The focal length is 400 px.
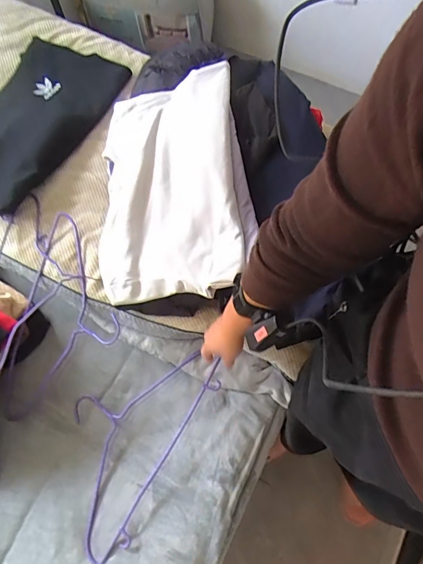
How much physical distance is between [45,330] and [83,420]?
0.214 m

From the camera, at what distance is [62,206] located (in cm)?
87.3

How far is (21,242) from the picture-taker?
829 millimetres

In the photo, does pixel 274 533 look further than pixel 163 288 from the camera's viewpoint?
Yes

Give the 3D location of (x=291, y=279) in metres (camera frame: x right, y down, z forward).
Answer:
(0.085, -0.002, 0.429)

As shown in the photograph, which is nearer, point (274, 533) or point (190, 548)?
point (190, 548)

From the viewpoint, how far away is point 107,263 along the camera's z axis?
72.5 centimetres

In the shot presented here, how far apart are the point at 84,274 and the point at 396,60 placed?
706 millimetres

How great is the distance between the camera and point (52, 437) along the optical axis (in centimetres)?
77.8

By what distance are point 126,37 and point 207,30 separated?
340 mm

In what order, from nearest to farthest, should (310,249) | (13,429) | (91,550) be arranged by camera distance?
(310,249) → (91,550) → (13,429)

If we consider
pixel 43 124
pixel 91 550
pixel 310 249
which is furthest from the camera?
pixel 43 124

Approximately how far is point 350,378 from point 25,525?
661 millimetres

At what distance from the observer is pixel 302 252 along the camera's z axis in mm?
386

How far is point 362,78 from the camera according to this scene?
1.676 meters

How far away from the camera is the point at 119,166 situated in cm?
79.6

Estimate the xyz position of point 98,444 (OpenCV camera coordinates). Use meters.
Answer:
(-0.223, 0.320, 0.775)

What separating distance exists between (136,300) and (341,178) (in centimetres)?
47.9

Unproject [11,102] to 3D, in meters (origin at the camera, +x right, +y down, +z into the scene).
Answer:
(-0.466, -0.418, 0.924)

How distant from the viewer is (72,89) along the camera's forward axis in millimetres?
989

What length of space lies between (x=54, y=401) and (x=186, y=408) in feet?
0.894

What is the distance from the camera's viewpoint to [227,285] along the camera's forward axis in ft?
2.175
